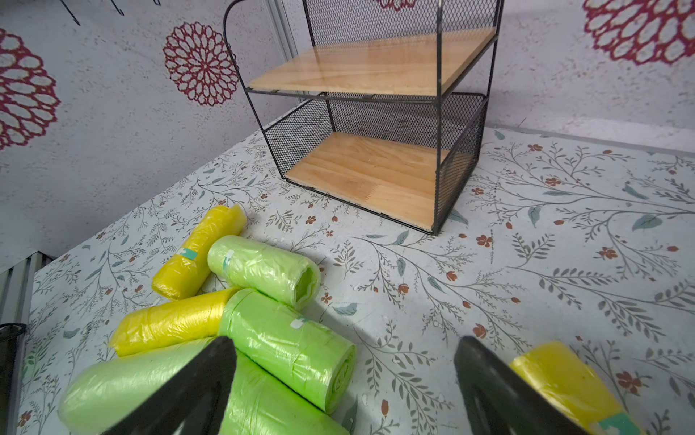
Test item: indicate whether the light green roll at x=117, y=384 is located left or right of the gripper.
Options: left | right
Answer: left
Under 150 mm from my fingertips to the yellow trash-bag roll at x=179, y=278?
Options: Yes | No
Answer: No
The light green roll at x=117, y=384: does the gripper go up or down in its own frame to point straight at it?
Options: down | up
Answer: down
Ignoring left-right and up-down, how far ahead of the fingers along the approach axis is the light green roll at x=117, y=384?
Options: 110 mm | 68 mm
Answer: 68 mm
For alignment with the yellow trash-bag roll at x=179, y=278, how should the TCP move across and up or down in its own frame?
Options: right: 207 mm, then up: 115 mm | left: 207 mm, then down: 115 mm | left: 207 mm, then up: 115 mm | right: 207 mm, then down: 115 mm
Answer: left: 207 mm, then down: 115 mm
